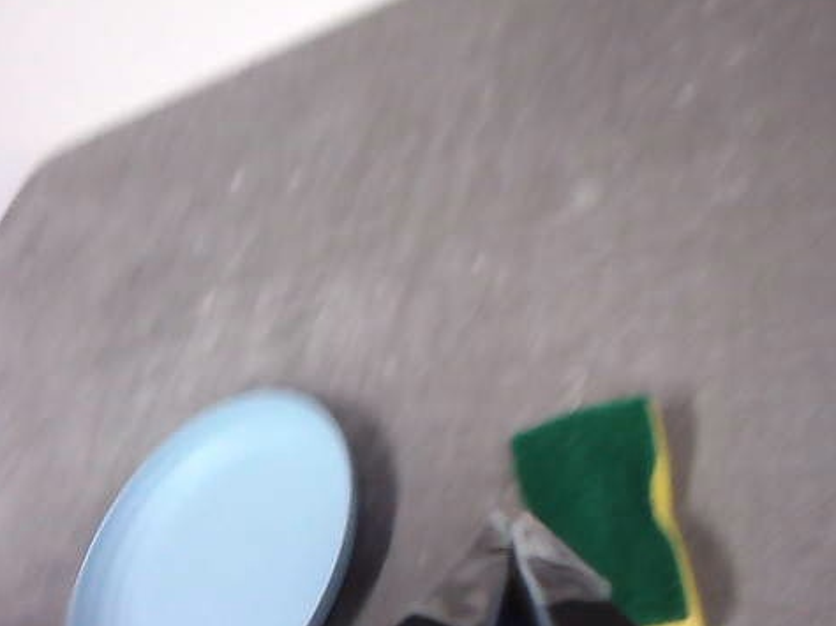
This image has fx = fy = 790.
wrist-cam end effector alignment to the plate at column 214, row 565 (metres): left by 0.17; down by 0.19
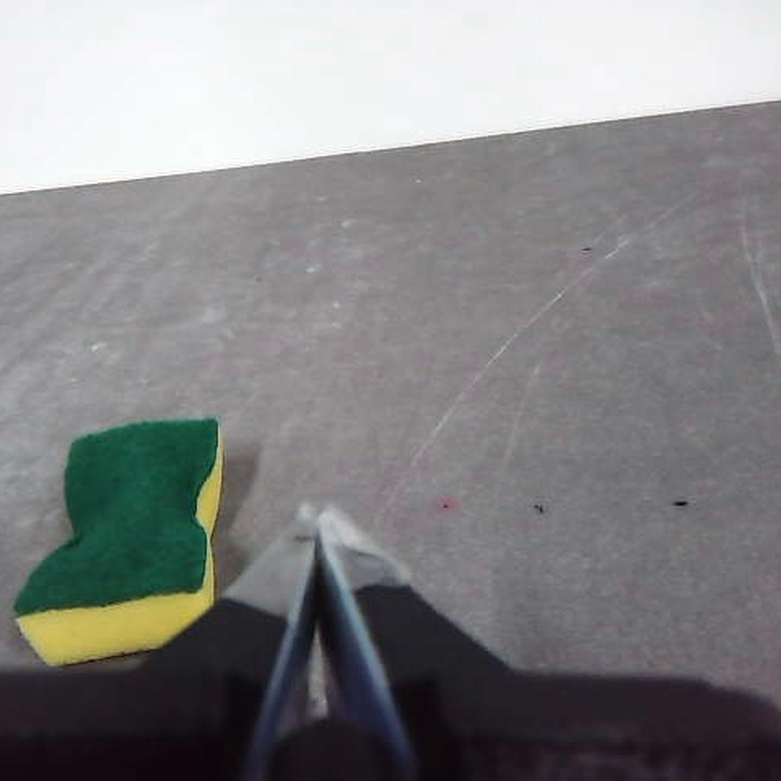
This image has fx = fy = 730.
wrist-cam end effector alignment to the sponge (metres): left by 0.07; down by 0.08
